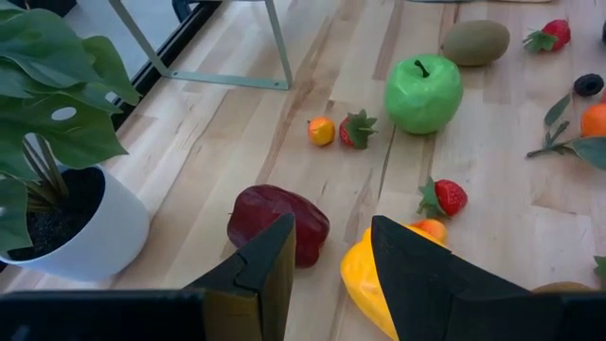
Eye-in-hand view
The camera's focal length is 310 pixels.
**Question:** Between the yellow pepper and the white potted plant, which object is the farther one from the gripper's fingertips?
**Answer:** the white potted plant

**Question:** Taking the white potted plant as the fixed target, in which direction, right or left, must the green apple travel within the frame?
**Answer:** left

**Question:** In the image, going from the yellow pepper to the green apple, is the direction up or down?
**Answer:** up

